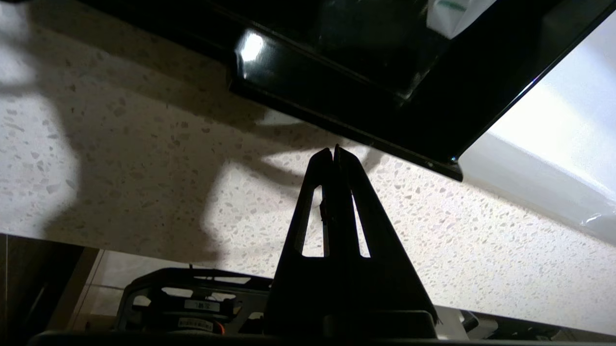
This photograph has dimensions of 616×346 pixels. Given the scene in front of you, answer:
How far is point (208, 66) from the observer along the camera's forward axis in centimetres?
12.4

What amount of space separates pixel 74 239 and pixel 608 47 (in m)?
0.29

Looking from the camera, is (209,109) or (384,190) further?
(384,190)

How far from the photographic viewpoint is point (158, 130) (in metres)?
0.14

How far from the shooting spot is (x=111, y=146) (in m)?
0.14

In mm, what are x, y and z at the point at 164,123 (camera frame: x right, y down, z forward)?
(-63, -22, 137)

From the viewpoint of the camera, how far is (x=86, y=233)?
17.2 cm

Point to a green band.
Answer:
(450, 4)

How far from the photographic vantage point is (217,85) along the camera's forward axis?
130mm

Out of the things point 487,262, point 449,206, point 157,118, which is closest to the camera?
point 157,118

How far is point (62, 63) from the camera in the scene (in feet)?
0.38

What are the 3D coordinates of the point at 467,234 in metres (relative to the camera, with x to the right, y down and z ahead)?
(0.117, 0.045, 0.232)

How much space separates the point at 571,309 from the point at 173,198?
448mm

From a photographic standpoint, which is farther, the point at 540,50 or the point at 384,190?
the point at 384,190

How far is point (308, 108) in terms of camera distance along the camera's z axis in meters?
0.09

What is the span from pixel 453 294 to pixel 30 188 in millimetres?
321

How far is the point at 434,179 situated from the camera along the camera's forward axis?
0.619 ft

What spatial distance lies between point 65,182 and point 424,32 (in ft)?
0.57
